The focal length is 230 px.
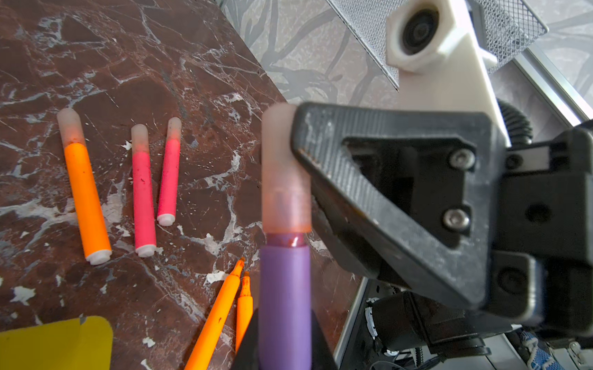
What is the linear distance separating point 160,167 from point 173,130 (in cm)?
4.8

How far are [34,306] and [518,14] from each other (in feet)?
2.053

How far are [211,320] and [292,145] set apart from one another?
0.190 m

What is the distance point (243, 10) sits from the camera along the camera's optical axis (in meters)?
0.656

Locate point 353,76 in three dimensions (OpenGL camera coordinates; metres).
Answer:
(0.136, 0.244, -0.576)

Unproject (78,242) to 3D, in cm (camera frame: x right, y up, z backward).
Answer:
(-16.5, -4.1, -16.8)

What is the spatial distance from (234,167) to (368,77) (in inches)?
15.98

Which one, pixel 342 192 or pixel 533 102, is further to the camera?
pixel 533 102

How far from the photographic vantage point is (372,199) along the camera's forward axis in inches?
2.83

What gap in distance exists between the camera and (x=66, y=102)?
21.5 cm

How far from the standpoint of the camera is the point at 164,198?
0.220m

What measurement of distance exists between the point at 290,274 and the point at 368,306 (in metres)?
0.339

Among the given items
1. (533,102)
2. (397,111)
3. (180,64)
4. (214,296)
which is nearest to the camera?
(397,111)

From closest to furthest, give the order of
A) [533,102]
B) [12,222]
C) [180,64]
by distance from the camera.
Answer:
[12,222]
[180,64]
[533,102]

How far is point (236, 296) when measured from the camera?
23.1 cm

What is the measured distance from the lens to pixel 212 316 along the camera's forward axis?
19.7 cm

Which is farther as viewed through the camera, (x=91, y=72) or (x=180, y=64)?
(x=180, y=64)

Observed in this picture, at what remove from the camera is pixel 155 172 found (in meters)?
0.241

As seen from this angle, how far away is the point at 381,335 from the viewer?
1.027ft

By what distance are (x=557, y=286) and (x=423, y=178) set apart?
50 mm

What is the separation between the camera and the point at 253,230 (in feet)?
0.961

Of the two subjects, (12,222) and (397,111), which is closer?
(397,111)

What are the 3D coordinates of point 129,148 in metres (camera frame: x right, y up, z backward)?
(-0.174, 0.035, -0.235)
